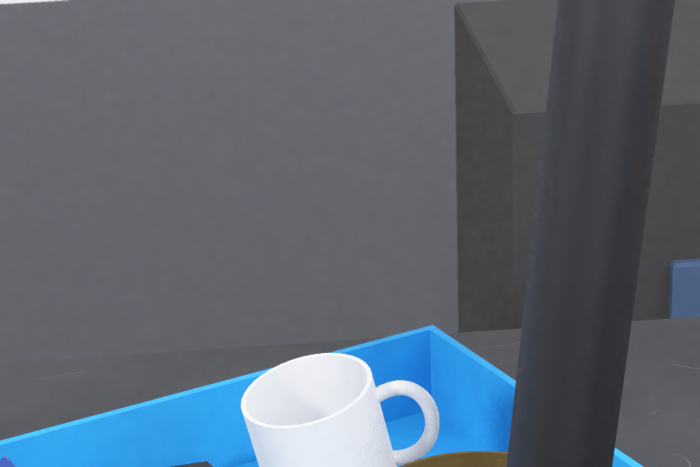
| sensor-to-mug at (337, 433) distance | 4.0 feet |
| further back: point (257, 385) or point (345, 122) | Point (345, 122) |
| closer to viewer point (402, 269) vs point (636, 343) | Point (636, 343) |
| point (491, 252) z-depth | 7.8 feet |
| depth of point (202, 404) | 4.7 feet |
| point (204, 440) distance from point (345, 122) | 9.7 feet |
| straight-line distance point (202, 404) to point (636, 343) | 1.4 feet |
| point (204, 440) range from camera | 4.7 feet |
